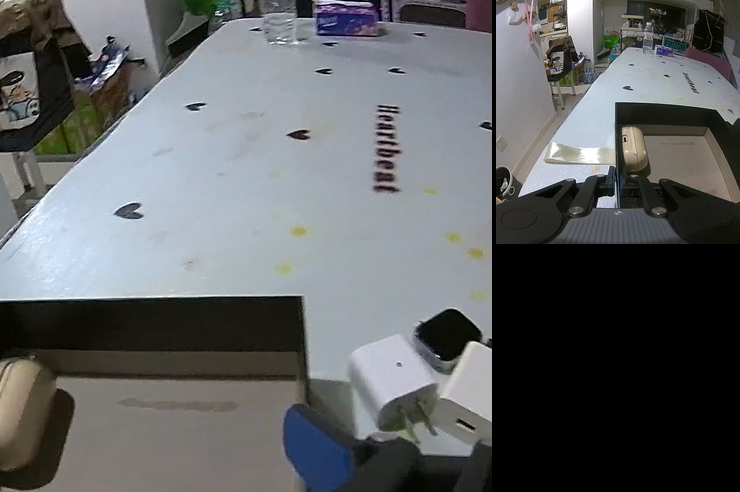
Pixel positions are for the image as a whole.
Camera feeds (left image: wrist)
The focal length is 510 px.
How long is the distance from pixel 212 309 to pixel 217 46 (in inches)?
29.64

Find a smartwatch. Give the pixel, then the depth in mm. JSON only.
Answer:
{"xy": [447, 335], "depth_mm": 315}

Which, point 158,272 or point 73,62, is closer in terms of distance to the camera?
point 158,272

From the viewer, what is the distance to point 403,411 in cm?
27.3

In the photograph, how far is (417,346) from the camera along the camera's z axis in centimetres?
32.0

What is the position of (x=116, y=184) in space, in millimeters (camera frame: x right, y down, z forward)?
(-135, -66, 522)

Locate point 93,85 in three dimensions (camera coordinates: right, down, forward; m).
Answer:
(-0.614, -0.685, 1.981)

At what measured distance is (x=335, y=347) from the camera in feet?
1.081

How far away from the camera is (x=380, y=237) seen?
420 mm

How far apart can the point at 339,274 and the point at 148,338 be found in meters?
0.163

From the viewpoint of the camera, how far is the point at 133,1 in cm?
200.6

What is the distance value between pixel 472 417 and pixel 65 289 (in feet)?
1.039

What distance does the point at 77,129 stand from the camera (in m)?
1.987

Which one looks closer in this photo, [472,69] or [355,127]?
[355,127]

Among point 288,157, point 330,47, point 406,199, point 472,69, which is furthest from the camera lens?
point 330,47

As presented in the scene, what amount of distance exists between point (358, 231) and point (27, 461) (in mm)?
314

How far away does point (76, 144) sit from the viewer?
2.022 metres

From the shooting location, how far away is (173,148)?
0.577m
